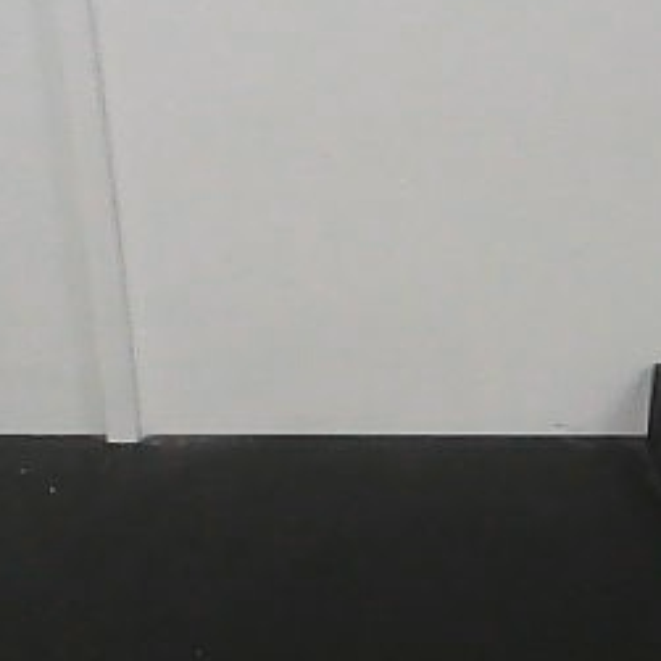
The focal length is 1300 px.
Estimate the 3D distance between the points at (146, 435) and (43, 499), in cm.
10.3
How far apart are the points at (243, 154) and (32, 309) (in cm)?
21.8
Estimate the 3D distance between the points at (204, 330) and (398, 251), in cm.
17.1
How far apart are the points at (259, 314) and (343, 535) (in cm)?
20.3
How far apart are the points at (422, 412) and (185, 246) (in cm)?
23.5
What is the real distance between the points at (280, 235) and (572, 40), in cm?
26.7
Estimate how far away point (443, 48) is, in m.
0.946
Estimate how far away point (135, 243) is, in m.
1.011
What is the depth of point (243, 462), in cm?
103.8
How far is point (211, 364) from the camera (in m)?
1.053
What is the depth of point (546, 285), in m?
1.025
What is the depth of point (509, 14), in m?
0.934
